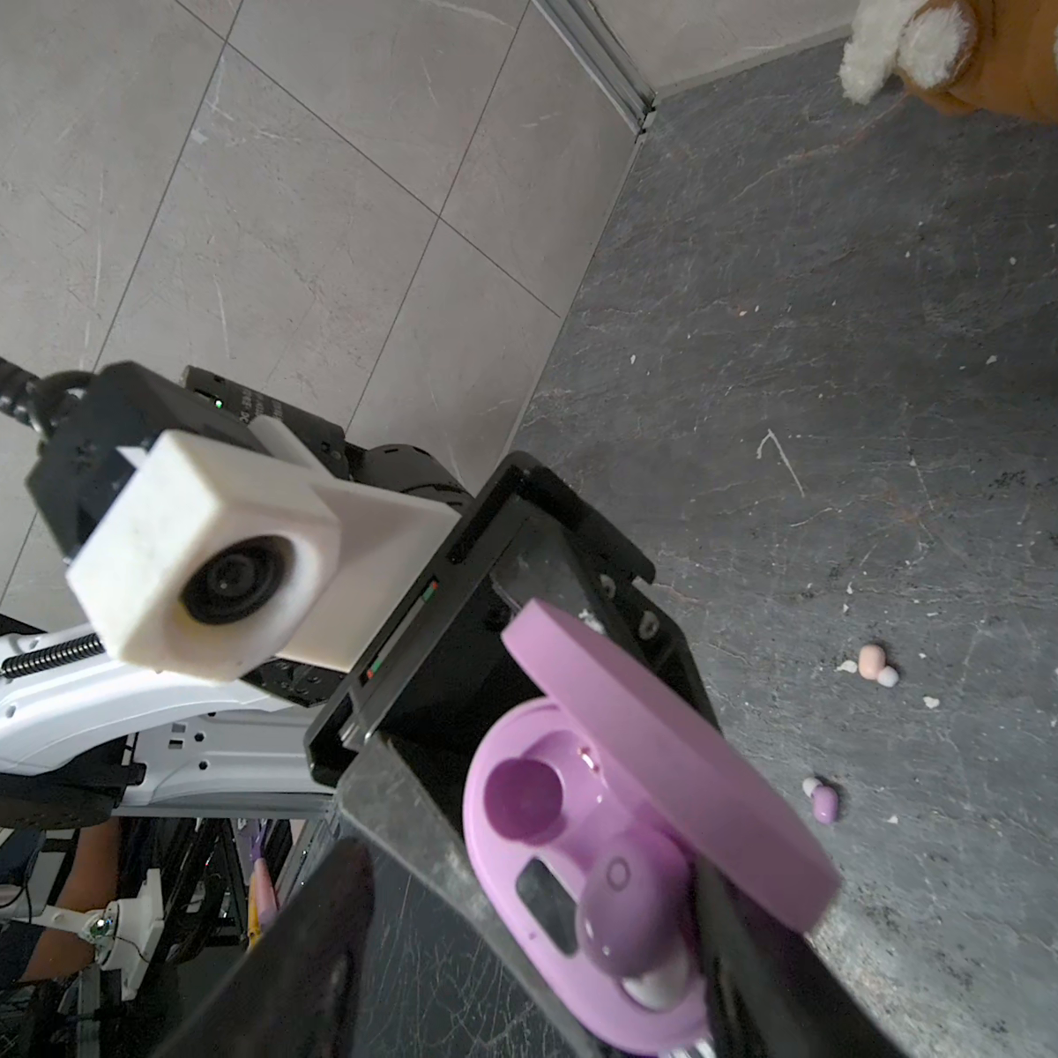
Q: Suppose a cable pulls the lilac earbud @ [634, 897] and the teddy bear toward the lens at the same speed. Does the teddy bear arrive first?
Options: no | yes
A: no
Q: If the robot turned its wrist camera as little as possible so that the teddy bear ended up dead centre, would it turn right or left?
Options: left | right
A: right
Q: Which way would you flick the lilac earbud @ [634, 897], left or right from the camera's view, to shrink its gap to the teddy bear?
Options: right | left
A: right
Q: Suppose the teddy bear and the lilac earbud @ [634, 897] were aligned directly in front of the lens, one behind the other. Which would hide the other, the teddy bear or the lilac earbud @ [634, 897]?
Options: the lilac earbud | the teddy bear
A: the lilac earbud
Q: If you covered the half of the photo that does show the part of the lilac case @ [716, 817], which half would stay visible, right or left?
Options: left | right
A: left
